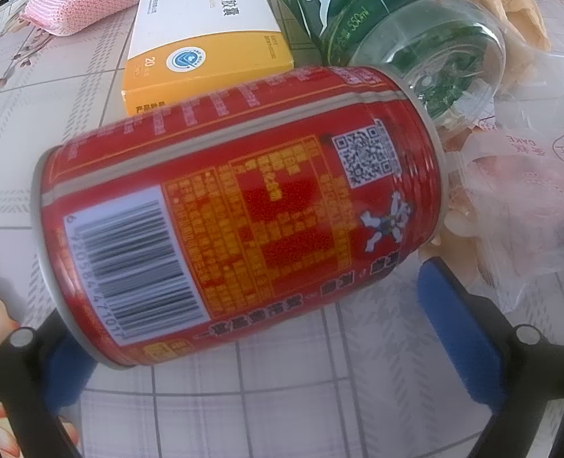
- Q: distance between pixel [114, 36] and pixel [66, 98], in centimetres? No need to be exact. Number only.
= 7
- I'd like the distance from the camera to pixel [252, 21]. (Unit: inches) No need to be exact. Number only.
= 6
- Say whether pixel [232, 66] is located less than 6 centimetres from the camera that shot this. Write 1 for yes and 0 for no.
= 0
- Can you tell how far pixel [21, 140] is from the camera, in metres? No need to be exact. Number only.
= 0.18
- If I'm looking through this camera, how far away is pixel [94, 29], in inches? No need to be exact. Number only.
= 9
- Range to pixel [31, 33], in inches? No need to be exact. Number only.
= 9
